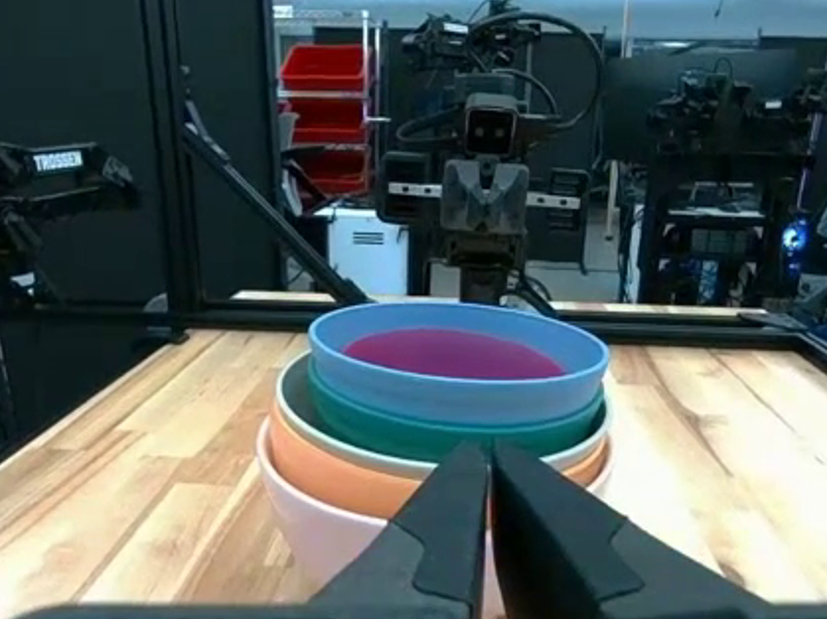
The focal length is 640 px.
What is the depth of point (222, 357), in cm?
69.4
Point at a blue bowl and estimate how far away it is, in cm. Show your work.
Pixel: (464, 401)
Opposite edges: (313, 356), (605, 372)
Apparent size = √((605 − 313)² + (372 − 356)²) = 292 px
True size ≈ 13.1 cm
Depth = focal length × true size ÷ apparent size = 640 × 13.1 ÷ 292 = 28.7 cm
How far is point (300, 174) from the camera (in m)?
2.645
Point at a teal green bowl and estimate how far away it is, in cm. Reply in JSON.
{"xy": [411, 438], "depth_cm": 26.5}
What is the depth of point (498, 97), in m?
0.564
